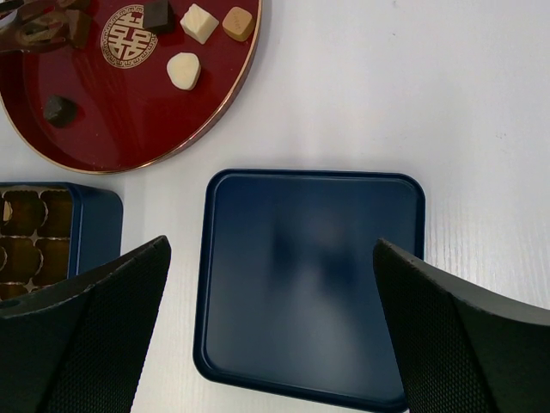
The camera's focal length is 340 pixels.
Q: Measuring how far the dark blue lid is from the gold emblem, with the tape's end hooked on the dark blue lid, which way does the tape run across the photo: right or left?
A: left
Q: Which side of the gold emblem, left or right as the camera sees it, would you poke so that it slides farther from the dark blue lid?
A: right
